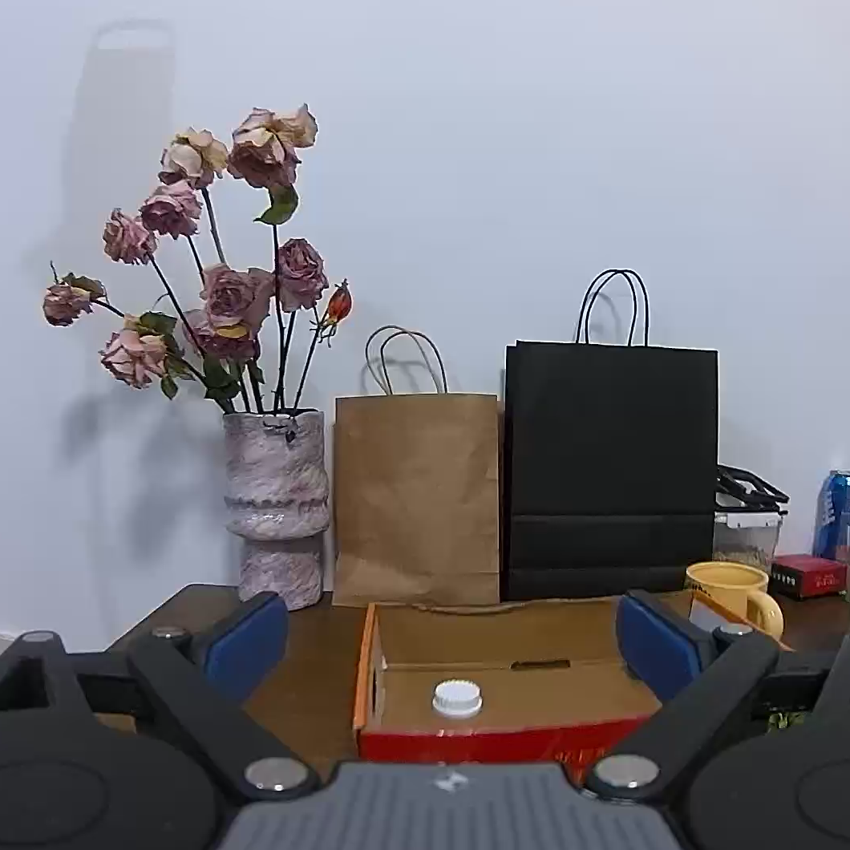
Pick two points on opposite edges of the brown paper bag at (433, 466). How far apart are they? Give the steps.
True span ≈ 20.7 cm
Edge pixels: (333, 466), (497, 466)
Apparent span = 497 - 333 = 164 px
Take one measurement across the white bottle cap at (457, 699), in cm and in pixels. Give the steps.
True span ≈ 4.2 cm
Edge pixels: (431, 699), (483, 699)
Apparent span = 483 - 431 = 52 px
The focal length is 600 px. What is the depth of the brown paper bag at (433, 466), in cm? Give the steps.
Depth = focal length × true span / apparent span = 600 × 20.7 / 164 = 75.7 cm
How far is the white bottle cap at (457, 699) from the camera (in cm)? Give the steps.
Depth = focal length × true span / apparent span = 600 × 4.2 / 52 = 48.5 cm
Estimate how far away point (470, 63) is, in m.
0.742
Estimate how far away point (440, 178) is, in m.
0.759
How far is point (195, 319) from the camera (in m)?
0.662
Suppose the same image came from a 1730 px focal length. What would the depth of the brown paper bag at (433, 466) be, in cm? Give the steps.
Depth = focal length × true span / apparent span = 1730 × 20.7 / 164 = 218.4 cm
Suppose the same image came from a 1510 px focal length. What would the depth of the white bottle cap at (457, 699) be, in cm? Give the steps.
Depth = focal length × true span / apparent span = 1510 × 4.2 / 52 = 122.0 cm
